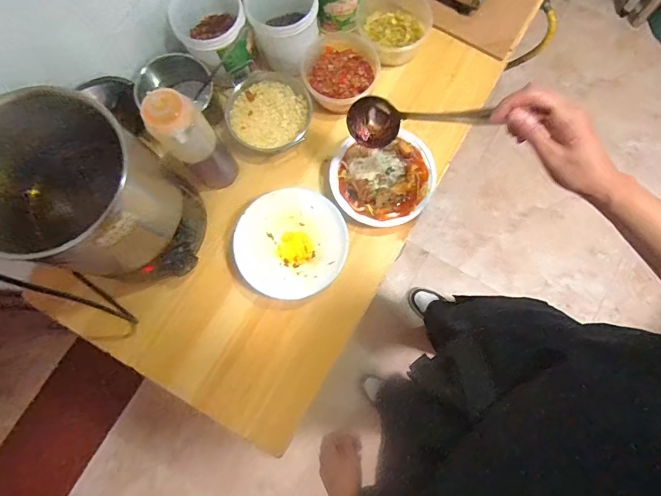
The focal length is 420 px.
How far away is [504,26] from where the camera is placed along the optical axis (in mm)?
769

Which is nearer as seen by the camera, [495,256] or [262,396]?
[262,396]

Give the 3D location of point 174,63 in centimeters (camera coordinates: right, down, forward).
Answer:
(-24.6, -29.4, 69.9)

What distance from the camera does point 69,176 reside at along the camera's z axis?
23.61 inches

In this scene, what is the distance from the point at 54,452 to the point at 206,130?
4.703 feet

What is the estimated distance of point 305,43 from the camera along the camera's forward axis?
687 mm

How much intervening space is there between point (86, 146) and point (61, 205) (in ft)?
0.287

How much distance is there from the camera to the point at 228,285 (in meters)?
0.710

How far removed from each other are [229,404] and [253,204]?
0.316m

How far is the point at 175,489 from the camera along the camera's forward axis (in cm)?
130.7

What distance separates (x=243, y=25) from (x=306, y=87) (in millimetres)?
130

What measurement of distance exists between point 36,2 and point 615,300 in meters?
1.613

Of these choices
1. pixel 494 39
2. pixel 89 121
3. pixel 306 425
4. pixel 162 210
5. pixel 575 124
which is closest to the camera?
pixel 575 124

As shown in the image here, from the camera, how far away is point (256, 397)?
0.678 meters

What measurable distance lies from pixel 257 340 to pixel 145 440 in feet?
3.227

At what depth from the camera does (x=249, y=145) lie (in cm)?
70.9

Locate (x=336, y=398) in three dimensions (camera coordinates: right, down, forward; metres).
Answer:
(0.024, 0.473, 1.321)

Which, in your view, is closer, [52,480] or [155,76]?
[155,76]

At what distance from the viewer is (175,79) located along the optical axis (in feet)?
2.319

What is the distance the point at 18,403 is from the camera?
57.97 inches

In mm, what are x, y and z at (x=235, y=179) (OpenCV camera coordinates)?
(-160, -117, 739)

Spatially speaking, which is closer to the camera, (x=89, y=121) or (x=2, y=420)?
(x=89, y=121)

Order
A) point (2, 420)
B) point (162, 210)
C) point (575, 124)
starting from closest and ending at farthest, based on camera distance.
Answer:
point (575, 124), point (162, 210), point (2, 420)
